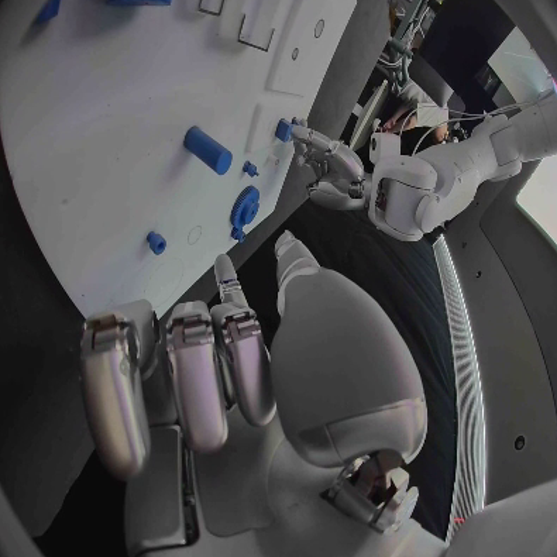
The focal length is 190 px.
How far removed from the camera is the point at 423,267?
1.83m

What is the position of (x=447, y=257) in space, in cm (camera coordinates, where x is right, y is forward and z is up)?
(232.2, 195.8, 24.5)

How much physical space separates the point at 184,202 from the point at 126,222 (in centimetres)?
6.1

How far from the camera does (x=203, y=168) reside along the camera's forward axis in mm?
160

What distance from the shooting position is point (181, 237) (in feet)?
0.62

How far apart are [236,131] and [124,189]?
0.410 feet

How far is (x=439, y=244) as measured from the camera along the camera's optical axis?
2.26m

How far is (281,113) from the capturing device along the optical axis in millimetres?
222

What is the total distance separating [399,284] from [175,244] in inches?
66.88

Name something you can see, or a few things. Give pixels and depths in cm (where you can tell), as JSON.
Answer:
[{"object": "small blue peg", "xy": [157, 243], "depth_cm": 13.6}, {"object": "blue cylinder", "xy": [206, 151], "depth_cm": 11.7}, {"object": "white task board", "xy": [109, 157]}]

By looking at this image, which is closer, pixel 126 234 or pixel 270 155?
pixel 126 234

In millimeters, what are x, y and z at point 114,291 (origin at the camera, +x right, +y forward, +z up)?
(-142, 128, -8)

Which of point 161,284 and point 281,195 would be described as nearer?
point 161,284

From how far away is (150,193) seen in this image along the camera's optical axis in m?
0.12

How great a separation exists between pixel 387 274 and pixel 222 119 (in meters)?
1.60

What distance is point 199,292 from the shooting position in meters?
0.33

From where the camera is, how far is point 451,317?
1.47 meters

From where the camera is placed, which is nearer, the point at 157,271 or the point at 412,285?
the point at 157,271
